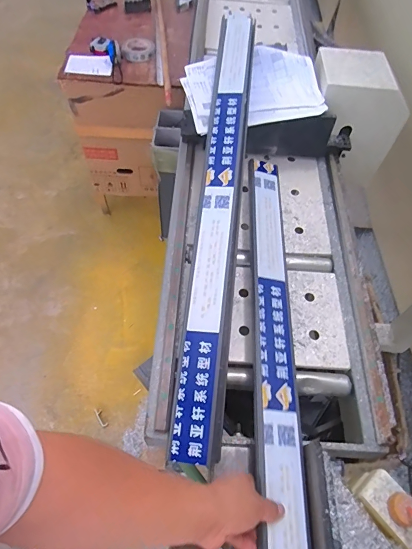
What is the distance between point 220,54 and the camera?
866 millimetres

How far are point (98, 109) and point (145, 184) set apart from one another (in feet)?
1.26

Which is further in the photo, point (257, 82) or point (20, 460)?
point (257, 82)

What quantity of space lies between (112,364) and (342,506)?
1046 millimetres

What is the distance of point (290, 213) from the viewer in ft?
2.82

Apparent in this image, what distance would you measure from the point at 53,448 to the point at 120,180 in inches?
56.13

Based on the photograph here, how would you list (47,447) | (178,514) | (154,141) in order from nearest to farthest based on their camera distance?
(47,447)
(178,514)
(154,141)

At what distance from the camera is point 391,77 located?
87.4cm

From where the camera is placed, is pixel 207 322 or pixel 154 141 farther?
pixel 154 141

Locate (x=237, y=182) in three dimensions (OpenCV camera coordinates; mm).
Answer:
(60, -178, 731)

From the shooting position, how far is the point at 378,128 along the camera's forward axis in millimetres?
921

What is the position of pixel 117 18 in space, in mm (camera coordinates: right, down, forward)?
(-346, -1000, 1481)

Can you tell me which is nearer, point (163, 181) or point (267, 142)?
point (267, 142)

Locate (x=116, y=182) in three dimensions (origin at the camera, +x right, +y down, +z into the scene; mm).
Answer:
(-388, -400, 1650)

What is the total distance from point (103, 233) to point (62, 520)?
1.57m

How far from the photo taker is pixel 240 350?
0.68 metres

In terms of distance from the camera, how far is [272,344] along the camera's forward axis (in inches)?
24.93

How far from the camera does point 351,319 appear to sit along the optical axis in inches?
28.35

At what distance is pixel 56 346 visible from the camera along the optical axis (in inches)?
58.28

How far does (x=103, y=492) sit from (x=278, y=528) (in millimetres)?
266

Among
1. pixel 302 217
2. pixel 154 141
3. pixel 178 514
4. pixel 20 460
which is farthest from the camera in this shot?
pixel 154 141

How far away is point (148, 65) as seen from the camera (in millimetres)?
1318

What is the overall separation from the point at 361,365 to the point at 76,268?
135.2 cm
